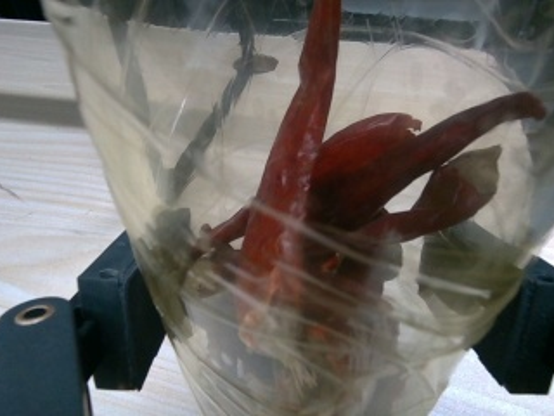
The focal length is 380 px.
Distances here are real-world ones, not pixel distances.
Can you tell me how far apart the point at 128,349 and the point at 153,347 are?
1.1cm

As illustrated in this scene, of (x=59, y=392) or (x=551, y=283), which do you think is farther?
(x=551, y=283)

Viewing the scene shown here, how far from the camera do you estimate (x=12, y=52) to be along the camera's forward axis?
404 mm

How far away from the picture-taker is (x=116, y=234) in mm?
200

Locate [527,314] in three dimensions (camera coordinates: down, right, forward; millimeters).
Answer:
(20, 47, 70)

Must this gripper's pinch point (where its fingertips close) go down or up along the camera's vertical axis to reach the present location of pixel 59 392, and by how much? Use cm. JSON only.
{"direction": "down", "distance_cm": 1.7}

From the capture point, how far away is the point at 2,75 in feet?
1.179

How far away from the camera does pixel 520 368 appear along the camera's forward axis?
0.072m

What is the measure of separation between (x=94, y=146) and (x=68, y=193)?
0.165 feet

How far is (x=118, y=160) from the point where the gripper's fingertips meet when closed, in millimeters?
185

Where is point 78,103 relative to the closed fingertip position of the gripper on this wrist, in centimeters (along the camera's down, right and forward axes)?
(-9.3, -17.2, 19.6)

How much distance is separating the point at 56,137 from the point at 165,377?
211 mm

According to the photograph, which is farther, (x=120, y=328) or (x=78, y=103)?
(x=78, y=103)

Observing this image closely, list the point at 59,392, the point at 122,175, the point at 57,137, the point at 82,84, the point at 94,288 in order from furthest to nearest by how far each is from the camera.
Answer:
1. the point at 82,84
2. the point at 57,137
3. the point at 122,175
4. the point at 94,288
5. the point at 59,392

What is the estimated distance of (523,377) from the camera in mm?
73

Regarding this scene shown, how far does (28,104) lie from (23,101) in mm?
11

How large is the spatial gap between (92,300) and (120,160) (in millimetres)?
203

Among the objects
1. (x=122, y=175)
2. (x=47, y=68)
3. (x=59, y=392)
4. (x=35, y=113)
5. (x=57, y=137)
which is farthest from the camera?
(x=47, y=68)

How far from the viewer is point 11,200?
0.728 ft

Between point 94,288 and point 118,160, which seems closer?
point 94,288

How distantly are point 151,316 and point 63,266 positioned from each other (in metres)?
0.131

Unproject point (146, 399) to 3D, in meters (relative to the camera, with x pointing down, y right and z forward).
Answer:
(0.071, -0.048, 0.138)

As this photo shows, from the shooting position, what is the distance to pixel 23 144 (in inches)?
10.52

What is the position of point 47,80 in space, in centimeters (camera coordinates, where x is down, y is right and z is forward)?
(-12.0, -21.6, 34.9)

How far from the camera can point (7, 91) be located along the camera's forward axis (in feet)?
1.093

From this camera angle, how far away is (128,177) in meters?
0.241

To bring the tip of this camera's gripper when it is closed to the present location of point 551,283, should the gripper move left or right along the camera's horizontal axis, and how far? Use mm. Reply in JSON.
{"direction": "right", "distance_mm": 42}
